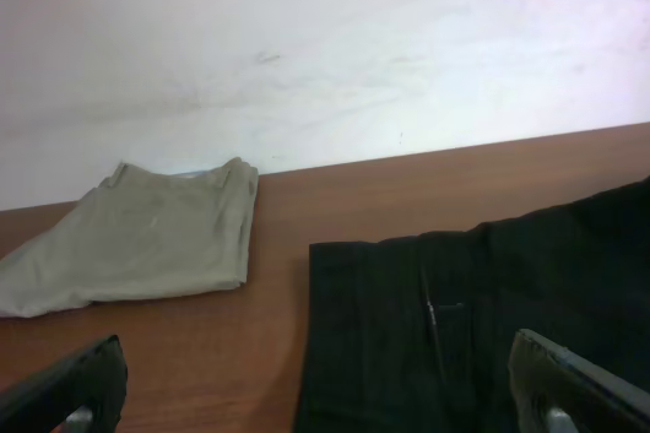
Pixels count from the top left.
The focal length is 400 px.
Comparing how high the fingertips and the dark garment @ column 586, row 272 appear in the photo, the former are lower.
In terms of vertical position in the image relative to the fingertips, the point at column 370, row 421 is further down.
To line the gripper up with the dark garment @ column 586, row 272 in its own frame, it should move 23.4 cm right and 12.7 cm down.
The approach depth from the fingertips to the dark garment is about 21.8 cm.
